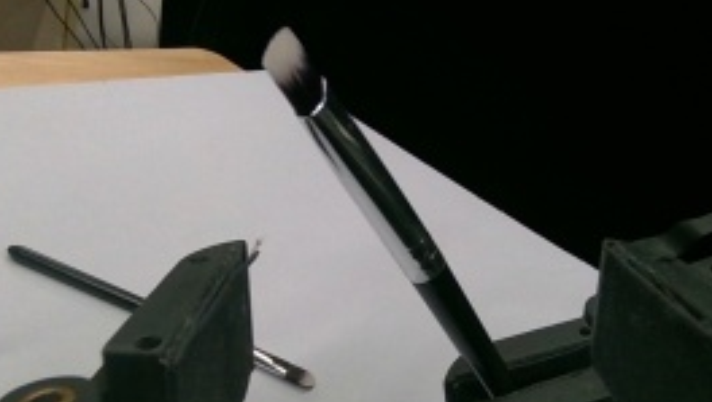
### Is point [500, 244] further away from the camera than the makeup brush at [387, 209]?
Yep

